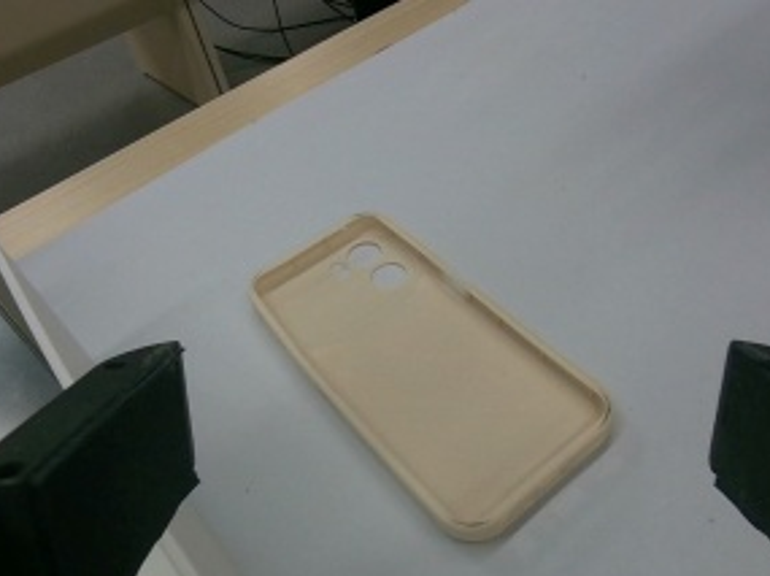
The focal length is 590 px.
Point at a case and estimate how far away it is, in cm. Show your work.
Pixel: (436, 366)
Endpoints: (356, 429), (494, 306)
Apparent size = sqrt((494 - 356)^2 + (429 - 306)^2) = 185 px
Physical size ≈ 8.2 cm
Distance = focal length * physical size / apparent size = 590 * 8.2 / 185 = 26.2 cm
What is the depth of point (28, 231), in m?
0.397
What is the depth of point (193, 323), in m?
0.288
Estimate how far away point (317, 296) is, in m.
0.288
